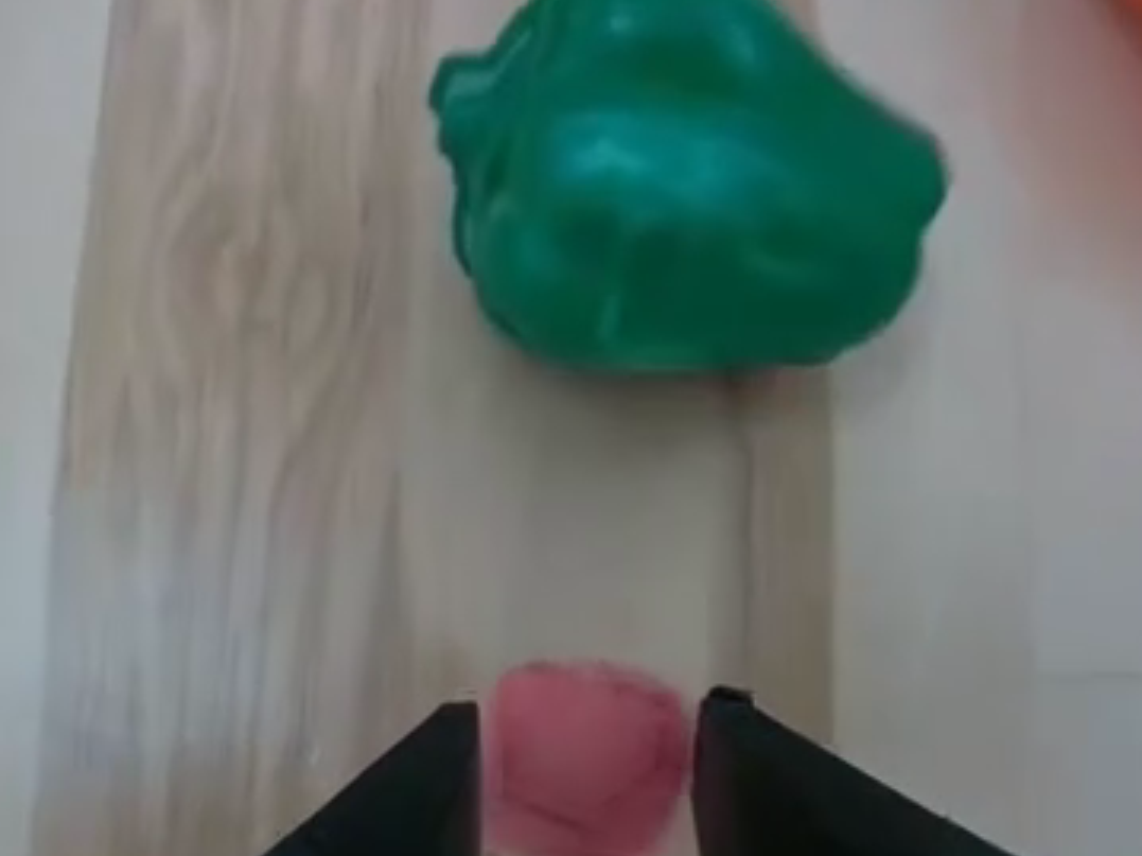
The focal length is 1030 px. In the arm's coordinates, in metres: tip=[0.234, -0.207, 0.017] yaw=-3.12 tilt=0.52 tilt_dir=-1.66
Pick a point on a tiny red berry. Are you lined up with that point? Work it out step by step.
Tiny red berry: at (580, 762)
Spot straight below the gripper: (559, 744)
Offset right in the image ≈ 0.002 m
Offset up in the image ≈ -0.002 m
Image right, in the arm's axes = (cos(yaw), sin(yaw)) = (cos(-3.12), sin(-3.12)) = (-1.000, -0.022)
Image up, in the arm's axes = (-sin(yaw), cos(yaw)) = (0.022, -1.000)
Move = offset right × image right + offset up × image up = 0.002 × (-1.000, -0.022) + (-0.002) × (0.022, -1.000) = (-0.002, 0.002) m
Target = tip + move = (0.234, -0.207) + (-0.002, 0.002) = (0.232, -0.205) m
Length of the move = √((-0.002)² + 0.002²) = 0.003 m
Lined up (within 0.02 m)? 0.003 < 0.02, so yes
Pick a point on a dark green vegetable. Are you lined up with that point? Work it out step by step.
Dark green vegetable: at (685, 176)
Spot straight below the gripper: (559, 744)
Offset right in the image ≈ 0.009 m
Offset up in the image ≈ 0.057 m
Image right, in the arm's axes = (cos(yaw), sin(yaw)) = (cos(-3.12), sin(-3.12)) = (-1.000, -0.022)
Image up, in the arm's axes = (-sin(yaw), cos(yaw)) = (0.022, -1.000)
Move = offset right × image right + offset up × image up = 0.009 × (-1.000, -0.022) + 0.057 × (0.022, -1.000) = (-0.008, -0.057) m
Target = tip + move = (0.234, -0.207) + (-0.008, -0.057) = (0.226, -0.264) m
Length of the move = √((-0.008)² + (-0.057)²) = 0.058 m
Lined up (within 0.02 m)? 0.058 ≥ 0.02, so no
